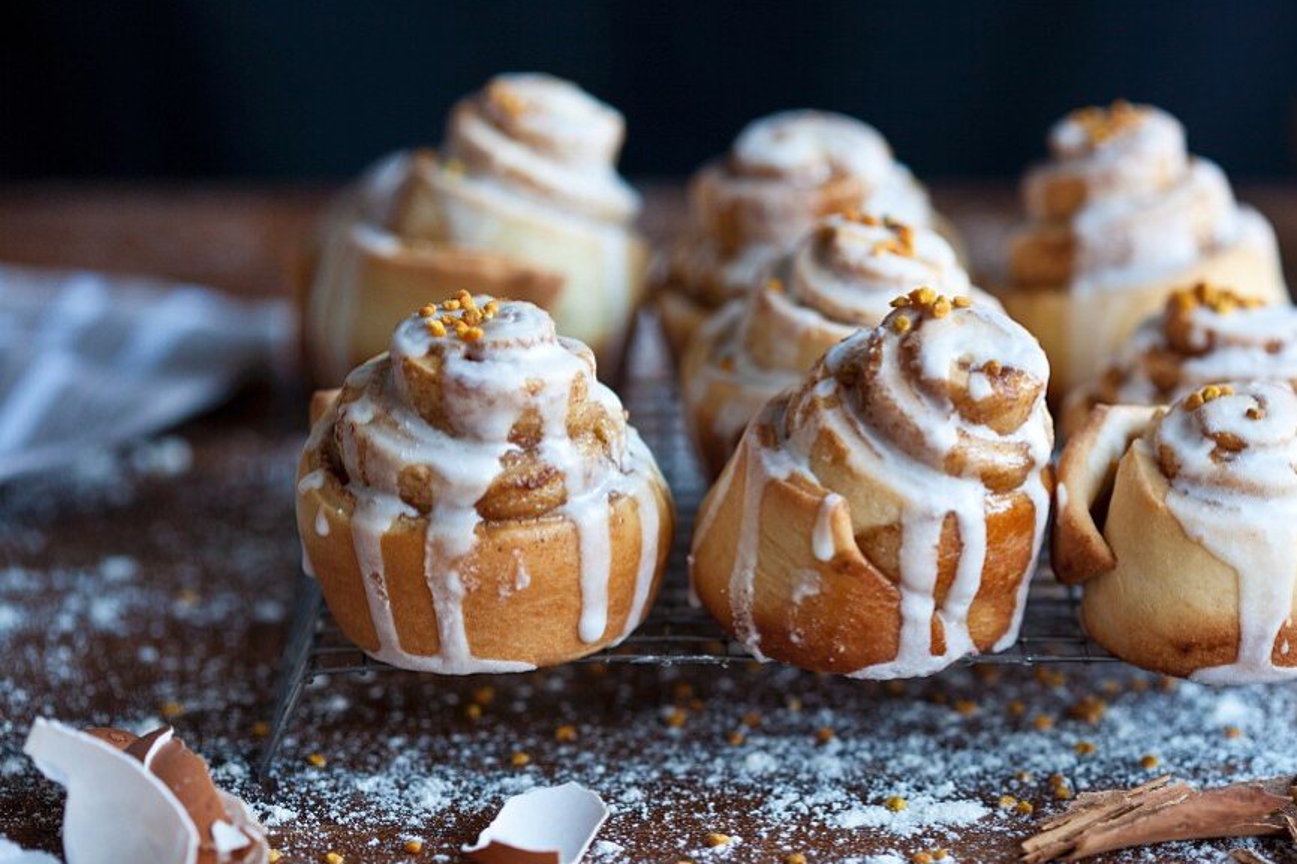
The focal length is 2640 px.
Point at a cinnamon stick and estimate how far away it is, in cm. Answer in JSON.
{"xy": [1266, 804], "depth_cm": 50.8}
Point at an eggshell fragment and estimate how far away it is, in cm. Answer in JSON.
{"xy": [202, 806], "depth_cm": 48.2}
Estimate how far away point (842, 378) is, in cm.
51.0
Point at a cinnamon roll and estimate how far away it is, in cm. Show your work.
Pixel: (887, 500)
Opposite edges: (761, 655), (1022, 328)
Size in pixels = √((1022 - 761)² + (655 - 328)²) = 418 px
Physical size ≈ 8.0 cm
Distance from the camera = focal length · physical size / size in pixels = 2640 · 8.0 / 418 = 50.5 cm
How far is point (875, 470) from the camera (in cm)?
49.9
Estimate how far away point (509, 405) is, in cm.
49.2
